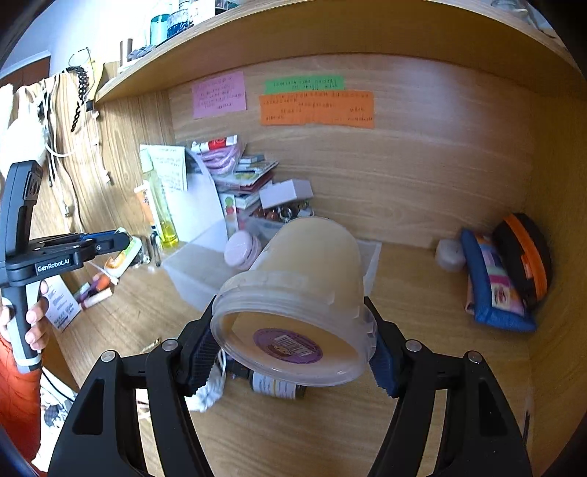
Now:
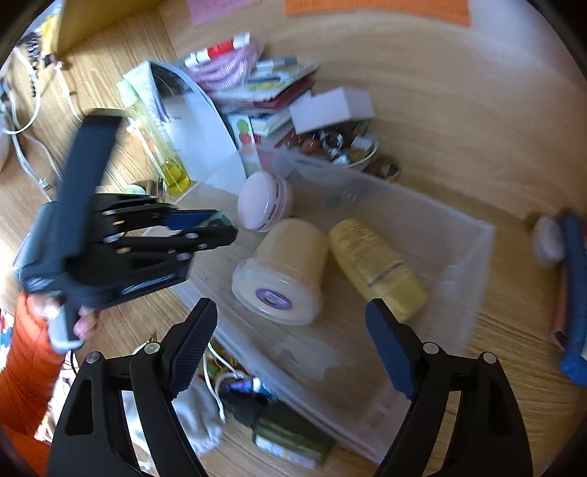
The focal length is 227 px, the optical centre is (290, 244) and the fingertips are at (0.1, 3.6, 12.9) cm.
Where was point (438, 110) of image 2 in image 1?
[354, 186]
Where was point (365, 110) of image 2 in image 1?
[307, 192]
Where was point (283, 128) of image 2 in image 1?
[255, 204]
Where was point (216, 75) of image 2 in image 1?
[214, 163]
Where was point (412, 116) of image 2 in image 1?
[337, 192]
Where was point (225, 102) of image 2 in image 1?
[220, 184]
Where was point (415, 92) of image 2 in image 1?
[339, 176]
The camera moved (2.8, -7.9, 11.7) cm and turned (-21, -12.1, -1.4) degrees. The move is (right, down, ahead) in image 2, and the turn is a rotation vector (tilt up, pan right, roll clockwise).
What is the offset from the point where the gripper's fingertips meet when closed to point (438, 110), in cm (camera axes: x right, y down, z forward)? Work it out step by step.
Same point in image 1: (354, 186)
Lens distortion: too large to triangulate
Estimated depth ≈ 17.9 cm
Right of the camera ≈ 16.5 cm
Down from the camera ≈ -14.9 cm
From the fingertips = (right, down, depth) - fingertips = (16.5, -14.9, 17.9) - (0.1, 3.6, 12.9) = (16.4, -18.5, 5.0) cm
Between the fingers? no
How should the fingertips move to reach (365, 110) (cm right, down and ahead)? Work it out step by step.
Same point in image 1: (307, 192)
Lens distortion: too large to triangulate
Estimated depth ≈ 21.4 cm
Right of the camera ≈ 8.5 cm
Down from the camera ≈ -15.2 cm
From the fingertips = (right, down, depth) - fingertips = (8.5, -15.2, 21.4) - (0.1, 3.6, 12.9) = (8.4, -18.8, 8.5) cm
Between the fingers? no
